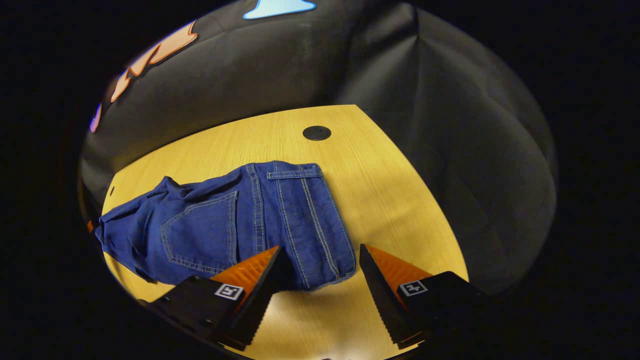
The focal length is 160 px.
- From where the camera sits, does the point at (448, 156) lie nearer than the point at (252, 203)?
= No.
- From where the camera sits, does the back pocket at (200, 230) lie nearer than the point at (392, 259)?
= No.
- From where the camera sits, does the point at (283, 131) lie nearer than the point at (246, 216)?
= No.
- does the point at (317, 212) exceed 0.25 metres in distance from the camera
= No.
